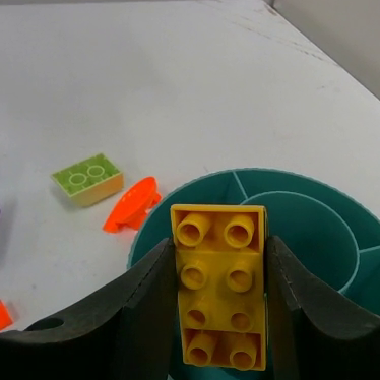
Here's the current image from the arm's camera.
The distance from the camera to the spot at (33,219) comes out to 0.328 m.
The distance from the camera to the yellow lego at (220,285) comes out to 0.138 m.
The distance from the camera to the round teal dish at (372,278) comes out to 0.218 m.
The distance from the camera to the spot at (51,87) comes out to 0.460 m.
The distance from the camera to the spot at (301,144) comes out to 0.421 m.
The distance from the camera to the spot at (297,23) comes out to 0.687 m.
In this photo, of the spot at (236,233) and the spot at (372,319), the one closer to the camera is the spot at (372,319).
